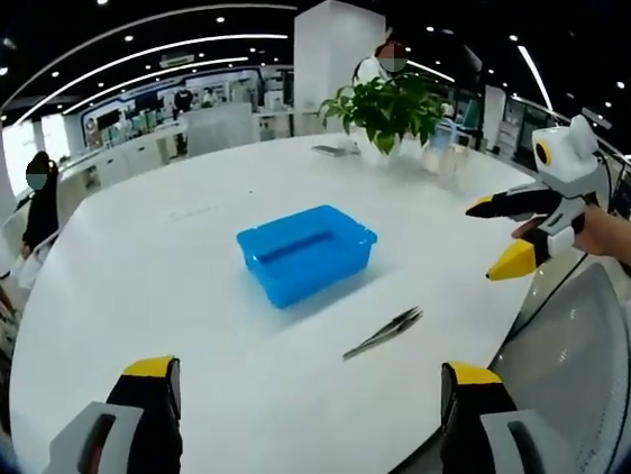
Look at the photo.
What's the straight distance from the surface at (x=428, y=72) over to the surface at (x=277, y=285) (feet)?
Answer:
That's roughly 18.8 feet.
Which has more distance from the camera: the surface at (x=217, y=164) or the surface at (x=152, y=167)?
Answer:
The surface at (x=152, y=167) lies farther out.
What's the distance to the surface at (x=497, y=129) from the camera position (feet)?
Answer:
The depth is 13.1 feet.
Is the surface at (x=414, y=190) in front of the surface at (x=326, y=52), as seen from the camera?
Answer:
Yes
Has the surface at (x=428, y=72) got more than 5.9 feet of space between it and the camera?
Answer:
Yes
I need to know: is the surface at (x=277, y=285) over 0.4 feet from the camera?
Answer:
Yes
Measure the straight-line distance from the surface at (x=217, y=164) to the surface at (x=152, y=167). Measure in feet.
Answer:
~6.4 feet
